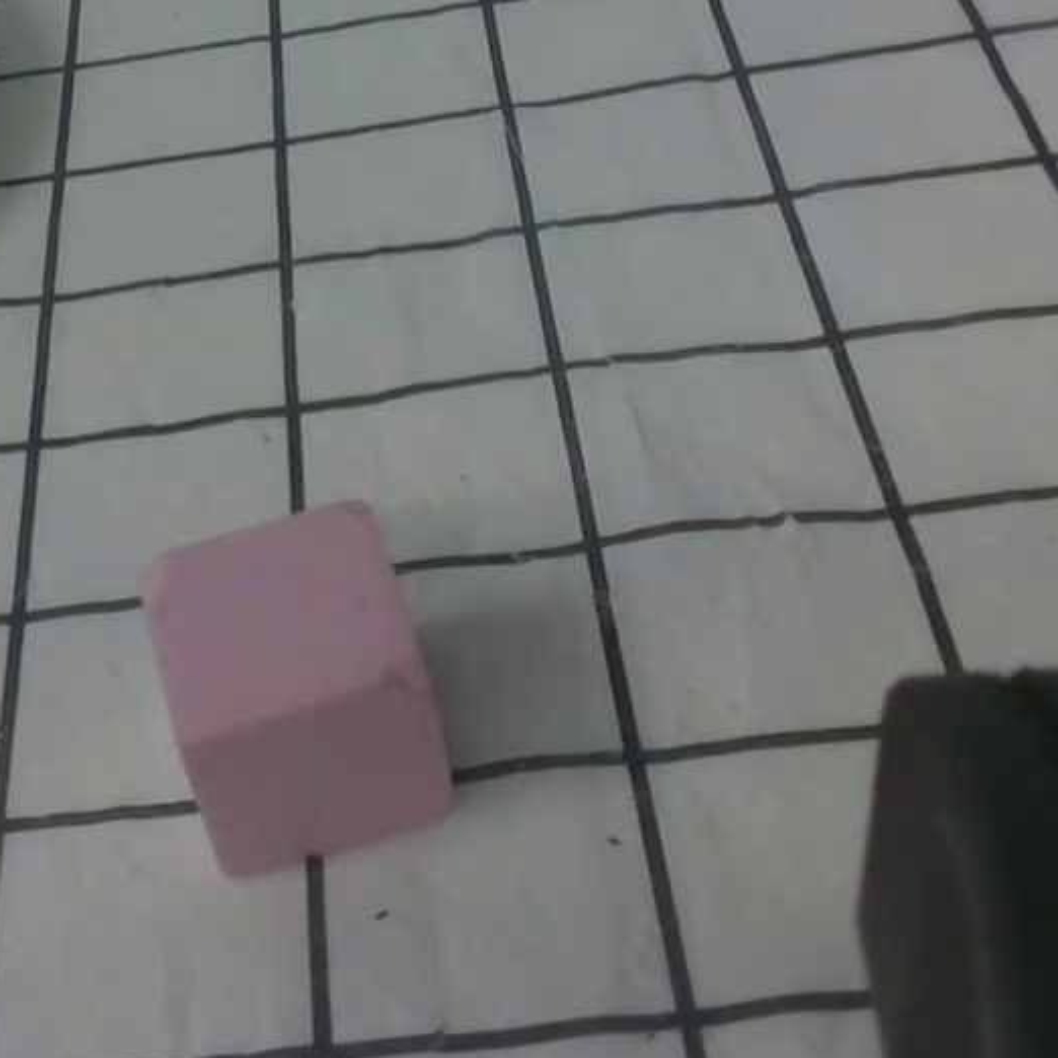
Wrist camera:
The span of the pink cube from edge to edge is 3.3 centimeters.
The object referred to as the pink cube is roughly 4.7 centimeters long.
